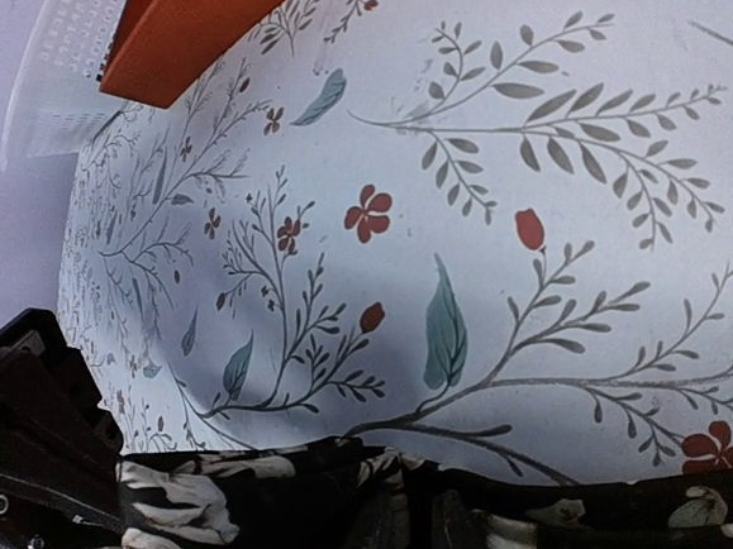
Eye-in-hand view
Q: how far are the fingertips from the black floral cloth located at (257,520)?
3.8 cm
